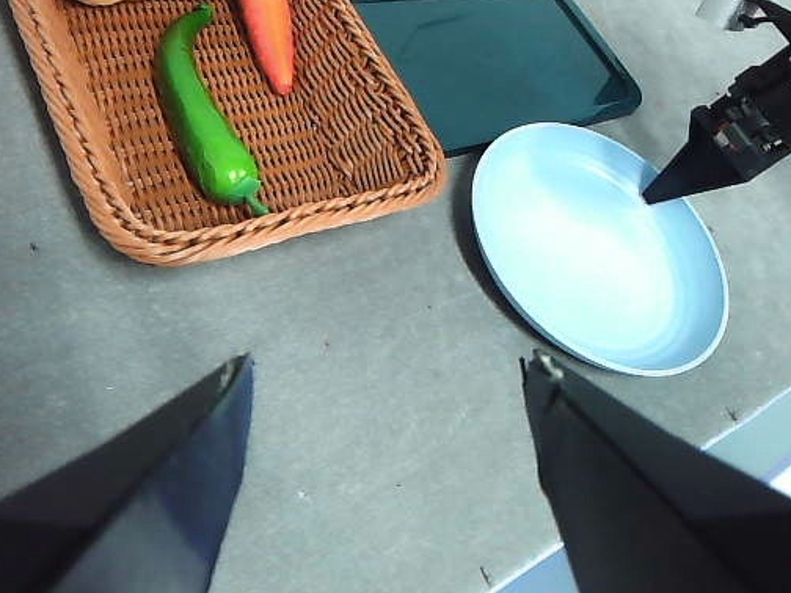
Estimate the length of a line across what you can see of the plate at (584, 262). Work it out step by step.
Actual span: about 19.8 cm
Opposite edges: (488, 147), (707, 358)
Span in the image = sqrt((707 - 488)^2 + (358 - 147)^2) = 304 px
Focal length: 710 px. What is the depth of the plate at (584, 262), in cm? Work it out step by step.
Distance from the camera = focal length * actual span / span in the image = 710 * 19.8 / 304 = 46.2 cm
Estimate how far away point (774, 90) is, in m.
0.42
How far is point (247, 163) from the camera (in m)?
0.38
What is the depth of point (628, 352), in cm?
46.8
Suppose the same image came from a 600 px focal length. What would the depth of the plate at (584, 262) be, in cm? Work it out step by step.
Distance from the camera = focal length * actual span / span in the image = 600 * 19.8 / 304 = 39.1 cm
